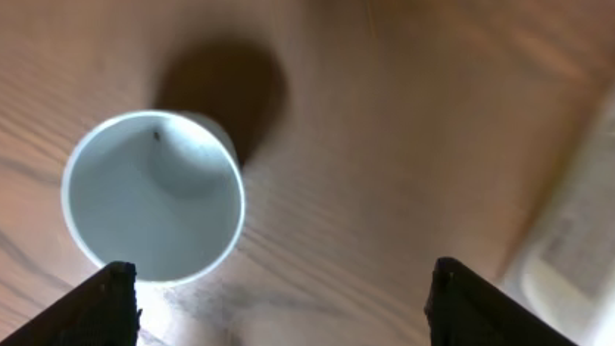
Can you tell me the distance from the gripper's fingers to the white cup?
Around 19.9 cm, I'd say.
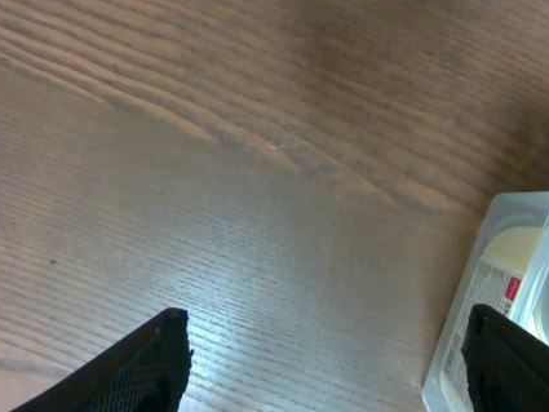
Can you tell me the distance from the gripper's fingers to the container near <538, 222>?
Around 17.5 cm, I'd say.
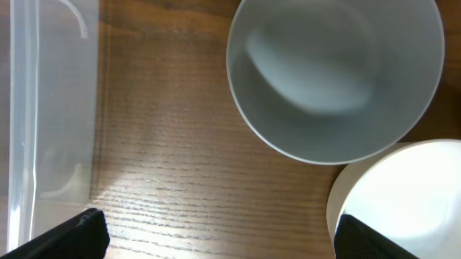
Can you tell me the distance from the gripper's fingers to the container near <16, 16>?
Around 20.8 cm, I'd say.
